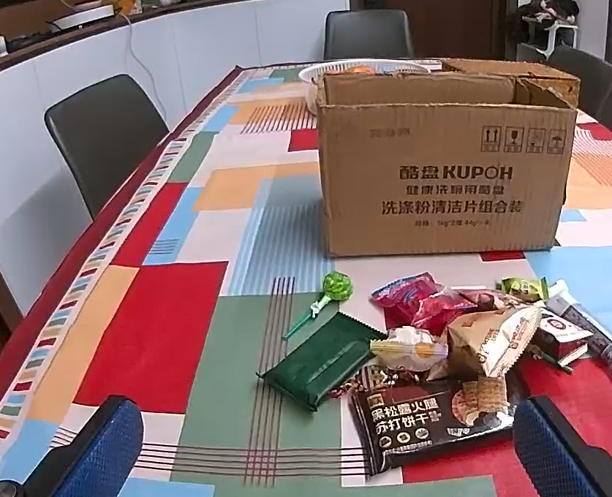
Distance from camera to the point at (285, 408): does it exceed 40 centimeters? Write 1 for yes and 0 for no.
0
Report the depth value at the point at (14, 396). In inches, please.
12.1 inches
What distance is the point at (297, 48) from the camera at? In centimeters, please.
207.0 centimeters
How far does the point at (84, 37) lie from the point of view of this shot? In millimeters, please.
1261 millimeters
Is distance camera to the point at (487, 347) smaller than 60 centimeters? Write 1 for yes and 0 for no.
1
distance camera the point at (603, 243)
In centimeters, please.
41.3 centimeters
